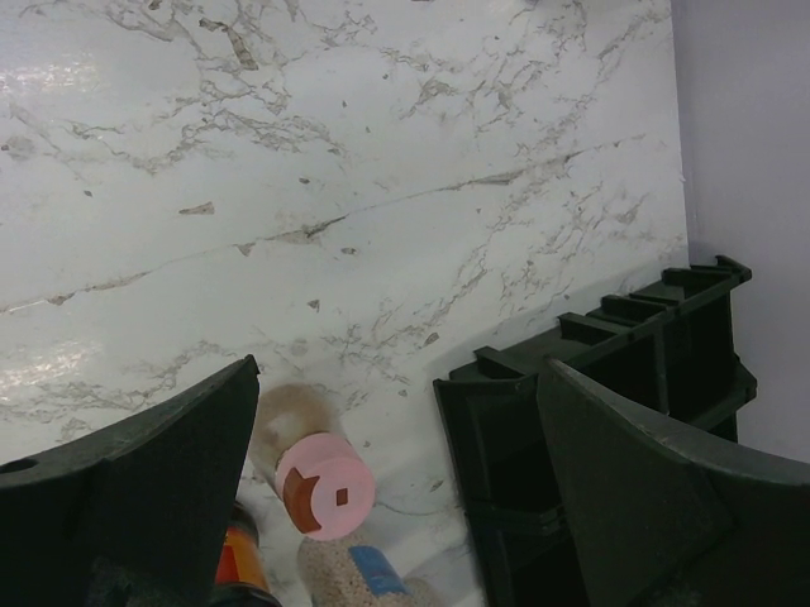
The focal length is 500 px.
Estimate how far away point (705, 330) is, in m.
0.517
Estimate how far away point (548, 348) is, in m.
0.400
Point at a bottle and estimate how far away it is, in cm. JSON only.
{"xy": [299, 449], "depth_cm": 27.0}
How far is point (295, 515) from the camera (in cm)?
25.3
